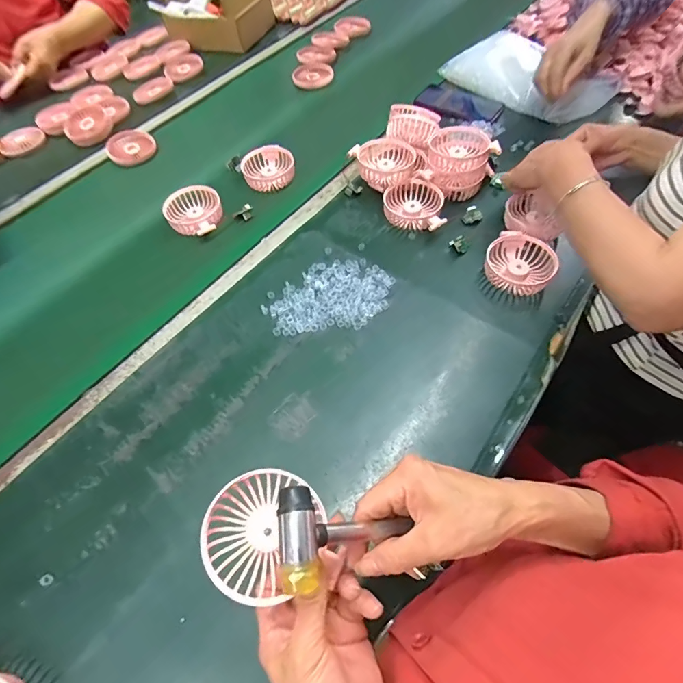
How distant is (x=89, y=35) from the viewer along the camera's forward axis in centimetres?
98.0

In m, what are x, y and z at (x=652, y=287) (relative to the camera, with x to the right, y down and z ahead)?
(0.300, -0.052, 0.404)

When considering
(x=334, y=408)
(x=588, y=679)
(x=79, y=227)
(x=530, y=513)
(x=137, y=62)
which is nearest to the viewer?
(x=588, y=679)

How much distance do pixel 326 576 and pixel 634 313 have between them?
0.390m

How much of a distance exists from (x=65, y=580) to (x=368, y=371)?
1.220 feet

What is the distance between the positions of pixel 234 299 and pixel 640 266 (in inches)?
18.55

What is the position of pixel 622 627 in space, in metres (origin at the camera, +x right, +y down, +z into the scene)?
(0.152, 0.155, 0.227)

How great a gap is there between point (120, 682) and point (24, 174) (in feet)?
2.929

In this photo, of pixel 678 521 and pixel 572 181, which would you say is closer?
pixel 678 521

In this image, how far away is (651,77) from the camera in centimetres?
78.2

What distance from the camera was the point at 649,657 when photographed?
0.687 feet

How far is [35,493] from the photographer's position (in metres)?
0.446

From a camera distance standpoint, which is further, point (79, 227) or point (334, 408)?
point (79, 227)

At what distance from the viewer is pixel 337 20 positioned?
100.9 centimetres

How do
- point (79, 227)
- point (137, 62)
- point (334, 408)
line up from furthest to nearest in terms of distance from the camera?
point (137, 62) → point (79, 227) → point (334, 408)

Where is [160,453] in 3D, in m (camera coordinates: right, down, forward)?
(-0.202, 0.125, 0.467)

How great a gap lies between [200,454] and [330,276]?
0.286 meters

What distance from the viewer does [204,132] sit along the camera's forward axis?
82.8 cm

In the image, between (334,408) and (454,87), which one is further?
(454,87)

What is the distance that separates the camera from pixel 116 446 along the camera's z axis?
474 millimetres

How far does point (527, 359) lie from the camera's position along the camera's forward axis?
508 mm

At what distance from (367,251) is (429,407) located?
257mm

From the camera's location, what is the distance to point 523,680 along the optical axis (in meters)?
0.231
